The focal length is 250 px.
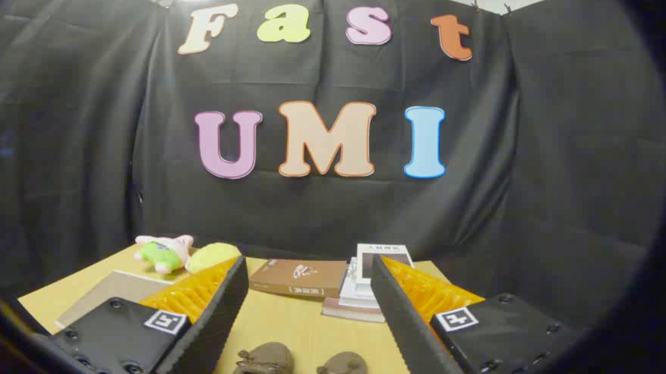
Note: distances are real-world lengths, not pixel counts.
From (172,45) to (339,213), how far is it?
1313mm

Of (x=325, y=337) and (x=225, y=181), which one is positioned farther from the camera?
(x=225, y=181)

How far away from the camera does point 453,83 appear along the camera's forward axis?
894mm

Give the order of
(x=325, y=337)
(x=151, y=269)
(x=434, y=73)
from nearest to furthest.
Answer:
(x=325, y=337) < (x=151, y=269) < (x=434, y=73)

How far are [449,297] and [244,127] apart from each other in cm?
103.1

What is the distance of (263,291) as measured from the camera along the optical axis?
66.4 centimetres

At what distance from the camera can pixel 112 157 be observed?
835mm

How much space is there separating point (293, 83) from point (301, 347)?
1030 mm

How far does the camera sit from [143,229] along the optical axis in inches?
39.90

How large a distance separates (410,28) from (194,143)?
1167 millimetres

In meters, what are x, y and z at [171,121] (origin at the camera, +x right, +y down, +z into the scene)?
(-0.775, -0.344, 0.974)

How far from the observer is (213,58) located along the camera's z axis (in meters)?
0.93

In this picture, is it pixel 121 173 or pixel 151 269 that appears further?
pixel 121 173

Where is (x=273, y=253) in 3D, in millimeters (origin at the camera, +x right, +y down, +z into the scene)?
(-260, 341, 1049)

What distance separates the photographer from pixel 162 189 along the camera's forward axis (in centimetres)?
101.3

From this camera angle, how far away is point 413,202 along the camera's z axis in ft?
3.20

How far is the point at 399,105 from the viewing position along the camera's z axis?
927 millimetres

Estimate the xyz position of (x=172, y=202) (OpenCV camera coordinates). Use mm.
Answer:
(-767, 107, 1025)

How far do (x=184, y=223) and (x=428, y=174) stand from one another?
1.13 m

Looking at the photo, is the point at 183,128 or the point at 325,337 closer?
the point at 325,337

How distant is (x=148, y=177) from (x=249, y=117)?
62.2cm

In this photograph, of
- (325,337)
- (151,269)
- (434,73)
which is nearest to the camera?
(325,337)

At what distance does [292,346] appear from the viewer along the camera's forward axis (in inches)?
17.09
